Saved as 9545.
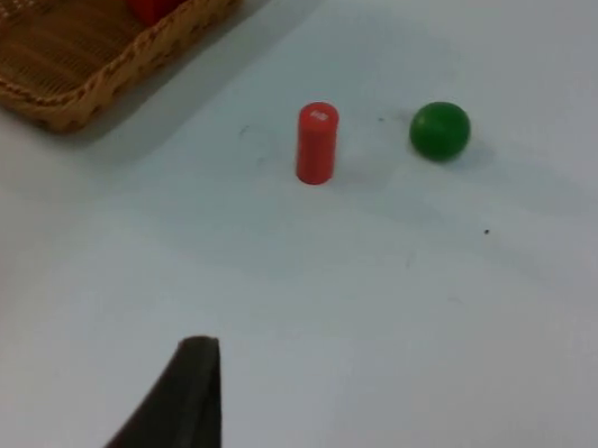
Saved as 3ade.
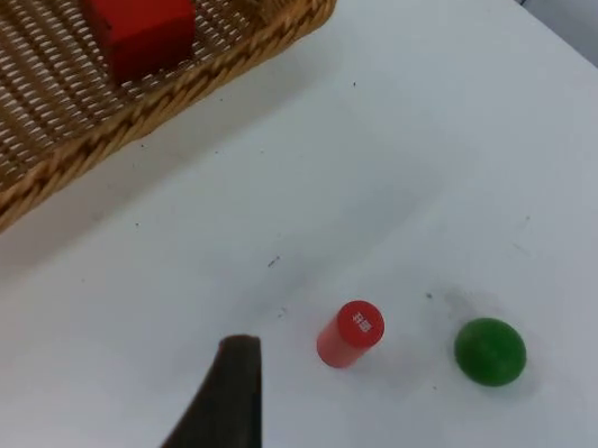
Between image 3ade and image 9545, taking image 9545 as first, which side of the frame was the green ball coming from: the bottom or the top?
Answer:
the top
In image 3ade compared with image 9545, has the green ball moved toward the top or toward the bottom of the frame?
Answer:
toward the bottom
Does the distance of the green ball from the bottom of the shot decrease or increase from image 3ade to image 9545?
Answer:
increase
